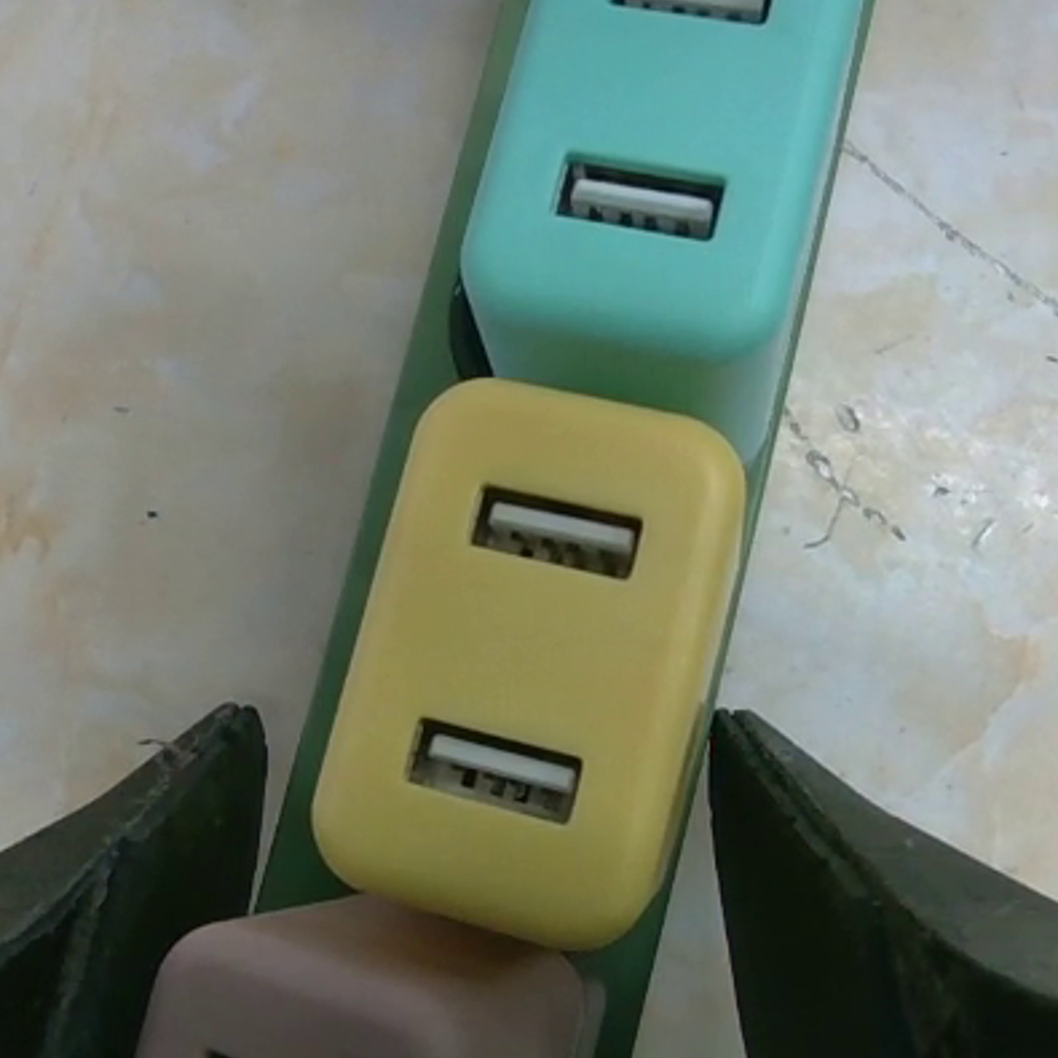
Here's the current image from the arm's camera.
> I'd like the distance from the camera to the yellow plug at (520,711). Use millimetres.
83 millimetres
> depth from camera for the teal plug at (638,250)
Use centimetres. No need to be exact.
9 centimetres
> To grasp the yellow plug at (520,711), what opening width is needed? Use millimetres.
26 millimetres
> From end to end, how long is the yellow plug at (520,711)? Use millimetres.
39 millimetres
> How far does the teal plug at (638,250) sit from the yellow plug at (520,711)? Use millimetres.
35 millimetres
